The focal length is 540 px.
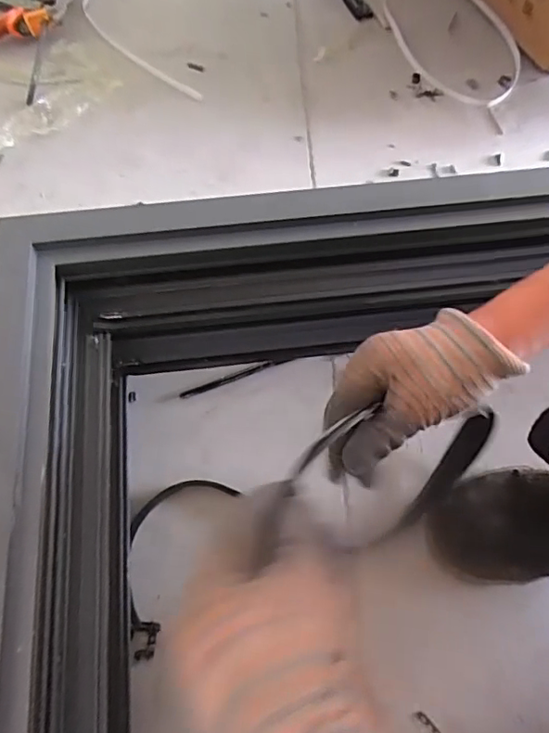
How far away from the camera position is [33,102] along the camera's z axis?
71.6cm

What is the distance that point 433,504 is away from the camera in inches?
19.37

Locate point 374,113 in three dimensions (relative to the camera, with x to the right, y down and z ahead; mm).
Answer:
(136, -346, 734)

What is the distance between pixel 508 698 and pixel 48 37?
950 millimetres

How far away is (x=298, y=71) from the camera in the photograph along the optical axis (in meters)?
0.770

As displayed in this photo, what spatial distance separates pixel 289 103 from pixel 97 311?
0.478 m

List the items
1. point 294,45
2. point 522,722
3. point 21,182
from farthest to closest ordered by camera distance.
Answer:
point 294,45, point 21,182, point 522,722

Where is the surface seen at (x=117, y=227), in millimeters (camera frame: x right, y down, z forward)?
(-109, -96, 370)

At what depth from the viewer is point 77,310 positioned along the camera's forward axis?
0.417 meters

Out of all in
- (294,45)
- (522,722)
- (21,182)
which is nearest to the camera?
(522,722)

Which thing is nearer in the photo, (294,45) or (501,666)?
(501,666)

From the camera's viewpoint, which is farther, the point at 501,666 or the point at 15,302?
the point at 501,666

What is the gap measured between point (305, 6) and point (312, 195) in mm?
613

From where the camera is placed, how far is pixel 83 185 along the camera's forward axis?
0.694 metres

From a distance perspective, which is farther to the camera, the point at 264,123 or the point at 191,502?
the point at 264,123

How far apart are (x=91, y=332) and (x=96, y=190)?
13.61 inches

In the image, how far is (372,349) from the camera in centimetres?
33.4

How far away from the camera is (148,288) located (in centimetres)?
41.5

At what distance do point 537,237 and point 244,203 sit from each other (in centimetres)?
22.6

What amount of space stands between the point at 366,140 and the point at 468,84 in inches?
6.87

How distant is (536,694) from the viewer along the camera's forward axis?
0.458 metres

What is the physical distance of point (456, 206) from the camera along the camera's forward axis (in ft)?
1.248

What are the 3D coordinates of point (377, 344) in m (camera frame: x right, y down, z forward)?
(0.064, -0.014, 0.334)
